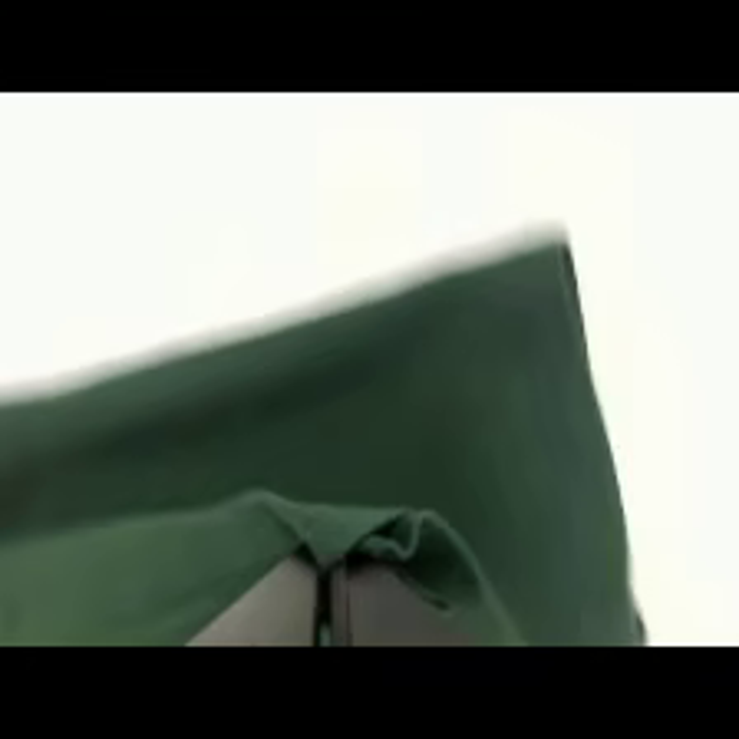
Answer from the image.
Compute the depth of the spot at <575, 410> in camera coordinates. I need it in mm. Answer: 260
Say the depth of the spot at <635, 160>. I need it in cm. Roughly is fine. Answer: 25
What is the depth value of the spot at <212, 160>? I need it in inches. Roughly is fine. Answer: 13
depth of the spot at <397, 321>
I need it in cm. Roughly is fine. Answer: 28
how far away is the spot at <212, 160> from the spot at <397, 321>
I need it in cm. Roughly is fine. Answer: 12
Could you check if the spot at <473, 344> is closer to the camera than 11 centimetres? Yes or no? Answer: no
